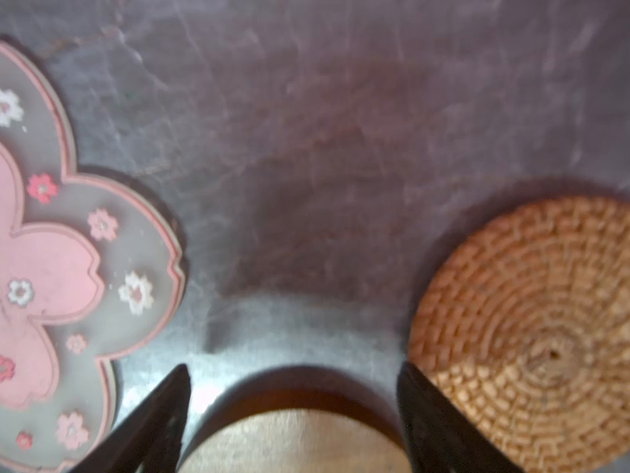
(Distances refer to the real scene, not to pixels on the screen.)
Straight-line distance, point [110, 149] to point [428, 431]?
13.3 centimeters
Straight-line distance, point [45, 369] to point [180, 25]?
13.2 centimeters
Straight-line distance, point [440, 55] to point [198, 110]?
8.5 centimeters
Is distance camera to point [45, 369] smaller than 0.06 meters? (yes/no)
no
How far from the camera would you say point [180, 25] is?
8.4 centimeters
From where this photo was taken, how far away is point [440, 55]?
9.4 centimeters
